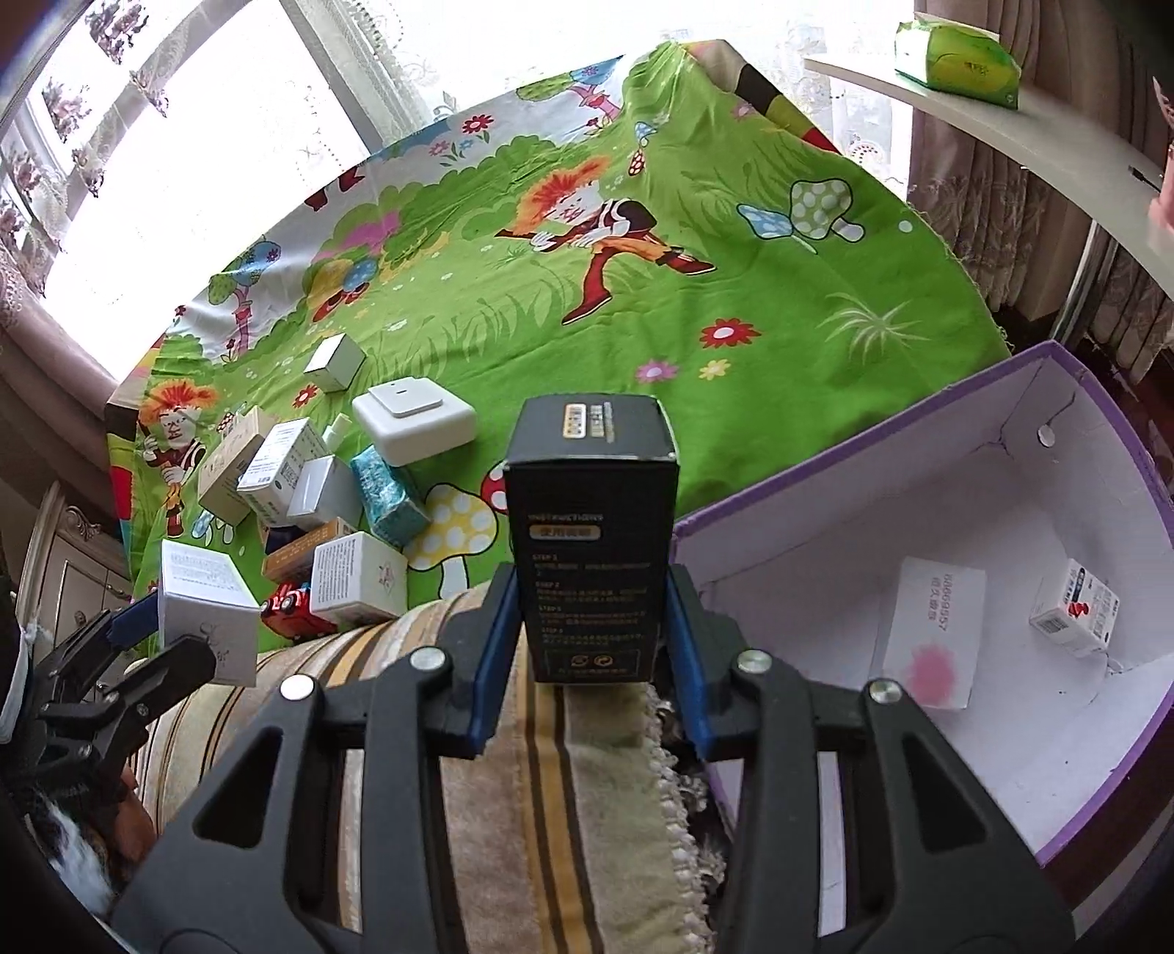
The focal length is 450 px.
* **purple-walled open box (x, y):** [916, 456]
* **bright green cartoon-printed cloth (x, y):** [734, 293]
